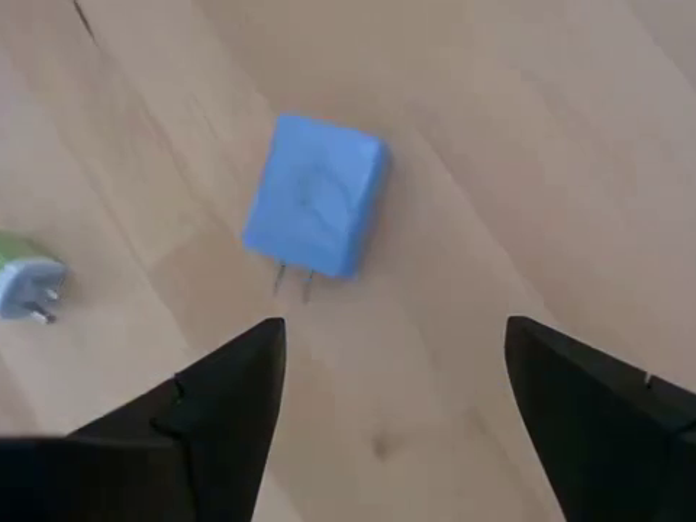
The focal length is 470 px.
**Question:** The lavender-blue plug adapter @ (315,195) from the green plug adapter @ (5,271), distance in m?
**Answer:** 0.143m.

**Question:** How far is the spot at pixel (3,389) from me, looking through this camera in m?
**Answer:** 0.241m.

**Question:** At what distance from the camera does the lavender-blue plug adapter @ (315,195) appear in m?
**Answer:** 0.177m.

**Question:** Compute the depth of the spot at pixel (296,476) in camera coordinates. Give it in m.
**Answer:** 0.209m.

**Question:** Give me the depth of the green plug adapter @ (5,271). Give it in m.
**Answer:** 0.206m.

